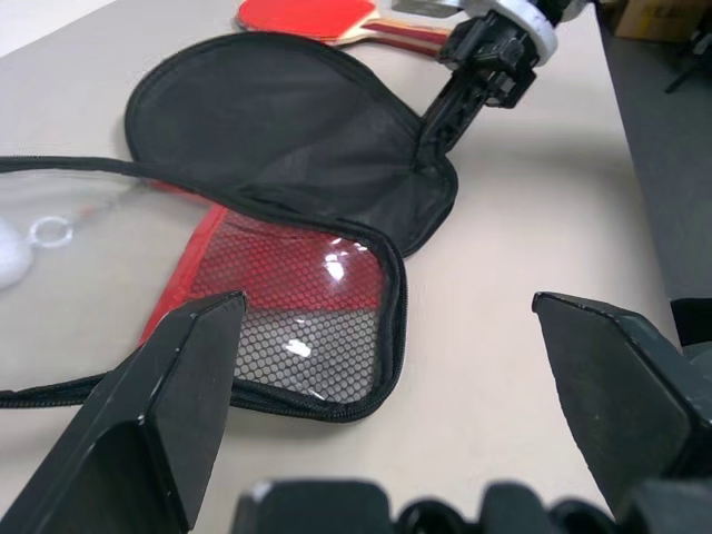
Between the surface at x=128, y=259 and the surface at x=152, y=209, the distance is four centimetres.
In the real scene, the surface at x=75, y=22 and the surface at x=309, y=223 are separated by forty-two centimetres, point to point.
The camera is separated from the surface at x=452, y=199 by thirty centimetres.
